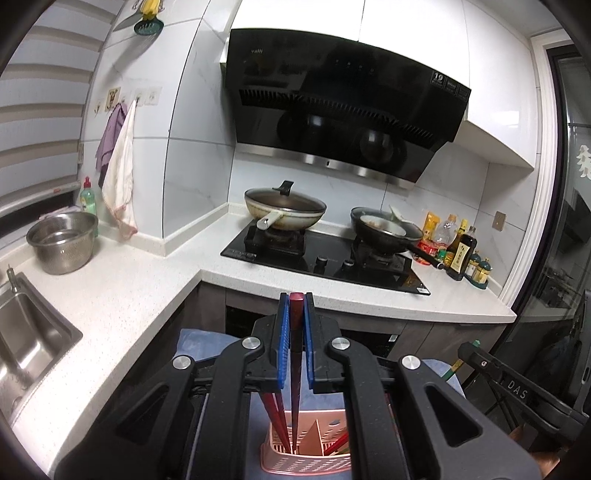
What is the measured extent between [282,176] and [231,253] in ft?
1.75

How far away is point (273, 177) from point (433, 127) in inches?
30.48

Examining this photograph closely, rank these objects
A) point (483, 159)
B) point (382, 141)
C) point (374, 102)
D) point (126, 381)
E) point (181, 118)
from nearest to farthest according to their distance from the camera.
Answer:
point (126, 381)
point (181, 118)
point (374, 102)
point (382, 141)
point (483, 159)

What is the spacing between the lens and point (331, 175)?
1.08m

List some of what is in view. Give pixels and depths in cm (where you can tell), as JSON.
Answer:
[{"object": "dark red chopstick", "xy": [294, 355]}, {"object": "pink perforated utensil basket", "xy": [307, 462]}, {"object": "steel sink", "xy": [26, 332]}, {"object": "lidded pan", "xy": [284, 211], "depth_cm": 75.2}, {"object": "black hob", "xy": [325, 259], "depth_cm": 75.9}, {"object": "steel bowl", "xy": [61, 240]}]

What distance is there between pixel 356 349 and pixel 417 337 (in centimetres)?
79.6

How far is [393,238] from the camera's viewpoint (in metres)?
0.76

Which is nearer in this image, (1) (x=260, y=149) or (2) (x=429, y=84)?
(2) (x=429, y=84)

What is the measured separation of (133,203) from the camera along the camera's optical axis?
0.58 meters

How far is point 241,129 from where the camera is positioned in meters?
0.92

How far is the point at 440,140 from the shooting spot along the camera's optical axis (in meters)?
0.73

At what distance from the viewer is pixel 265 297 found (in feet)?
2.12

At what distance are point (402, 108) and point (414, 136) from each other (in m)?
0.18

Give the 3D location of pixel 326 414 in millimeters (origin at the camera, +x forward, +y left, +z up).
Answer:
(221, -38, -219)

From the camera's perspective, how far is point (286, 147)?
97.7cm

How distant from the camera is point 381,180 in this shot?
1.02 meters

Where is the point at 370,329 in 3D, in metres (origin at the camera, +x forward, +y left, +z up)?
(0.669, -0.242, -0.292)

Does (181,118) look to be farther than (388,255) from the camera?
No
